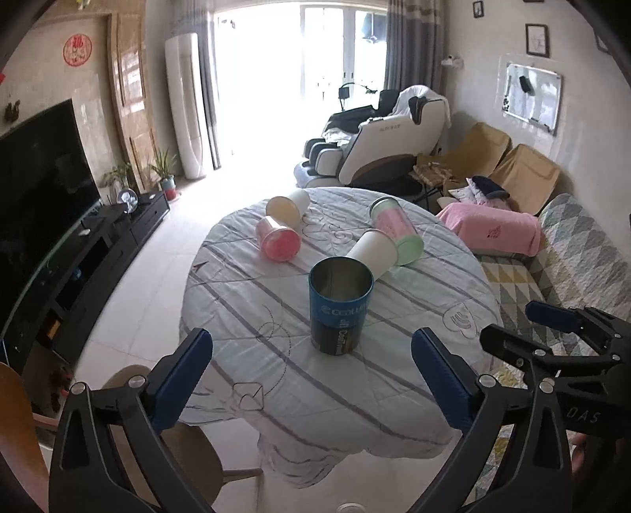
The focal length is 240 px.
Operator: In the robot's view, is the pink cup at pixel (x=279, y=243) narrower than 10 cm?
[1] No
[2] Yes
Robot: 2
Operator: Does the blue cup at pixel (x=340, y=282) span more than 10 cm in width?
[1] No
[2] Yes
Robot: 1
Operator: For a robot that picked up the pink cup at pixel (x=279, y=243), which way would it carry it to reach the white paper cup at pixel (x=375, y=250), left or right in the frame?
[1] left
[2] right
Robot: 2
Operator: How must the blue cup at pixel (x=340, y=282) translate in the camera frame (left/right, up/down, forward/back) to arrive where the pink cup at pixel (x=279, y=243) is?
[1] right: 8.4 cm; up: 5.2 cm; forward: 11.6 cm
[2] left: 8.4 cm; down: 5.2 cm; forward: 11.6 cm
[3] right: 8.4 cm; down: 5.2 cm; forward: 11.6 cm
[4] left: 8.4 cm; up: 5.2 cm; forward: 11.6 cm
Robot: 4
